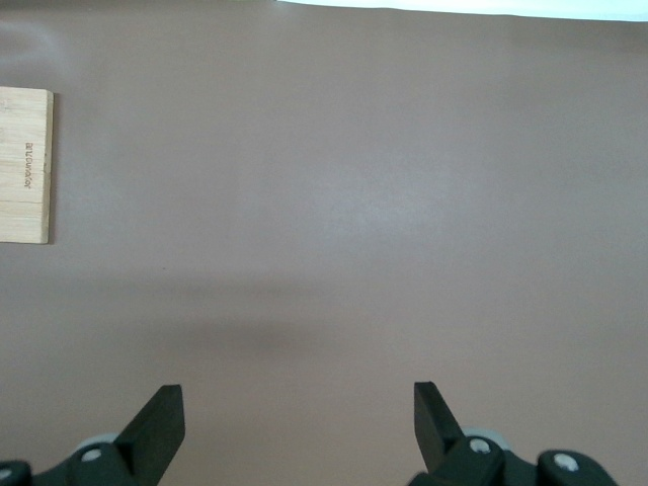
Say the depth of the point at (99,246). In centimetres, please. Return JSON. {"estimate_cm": 62.4}
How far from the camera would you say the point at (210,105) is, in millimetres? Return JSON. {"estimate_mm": 619}
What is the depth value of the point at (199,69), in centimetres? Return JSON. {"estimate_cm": 61.7}
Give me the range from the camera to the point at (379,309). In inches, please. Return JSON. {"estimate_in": 24.9}
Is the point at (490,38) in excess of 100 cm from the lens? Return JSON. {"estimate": false}
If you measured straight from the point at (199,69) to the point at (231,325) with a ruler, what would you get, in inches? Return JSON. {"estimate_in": 16.2}
